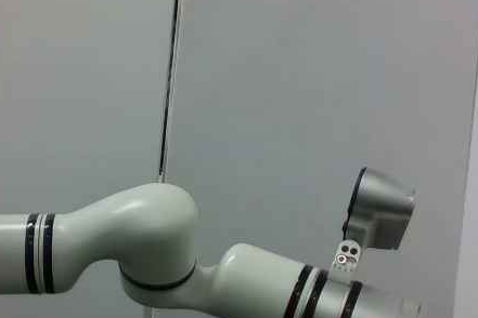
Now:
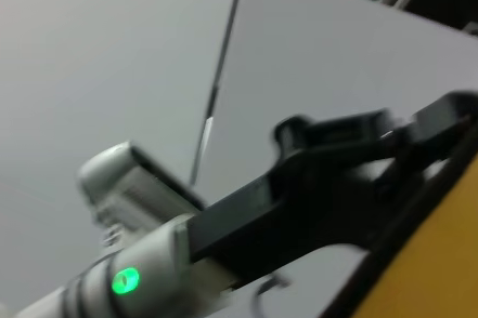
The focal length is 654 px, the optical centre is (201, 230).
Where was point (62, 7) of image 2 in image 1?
out of view
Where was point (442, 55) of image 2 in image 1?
out of view
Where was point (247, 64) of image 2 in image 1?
out of view
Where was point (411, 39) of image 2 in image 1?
out of view
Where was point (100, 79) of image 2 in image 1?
out of view
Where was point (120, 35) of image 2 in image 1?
out of view
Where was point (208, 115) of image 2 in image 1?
out of view
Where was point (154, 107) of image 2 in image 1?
out of view
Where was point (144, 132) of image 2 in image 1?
out of view
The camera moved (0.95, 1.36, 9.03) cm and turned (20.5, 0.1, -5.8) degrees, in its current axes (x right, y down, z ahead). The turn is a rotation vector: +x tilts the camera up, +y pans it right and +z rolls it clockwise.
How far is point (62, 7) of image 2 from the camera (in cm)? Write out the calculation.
In image 1: out of view, so can't triangulate
Estimated depth ≈ 81.7 cm
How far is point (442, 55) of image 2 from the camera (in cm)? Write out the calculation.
In image 1: out of view, so can't triangulate
Estimated depth ≈ 89.4 cm
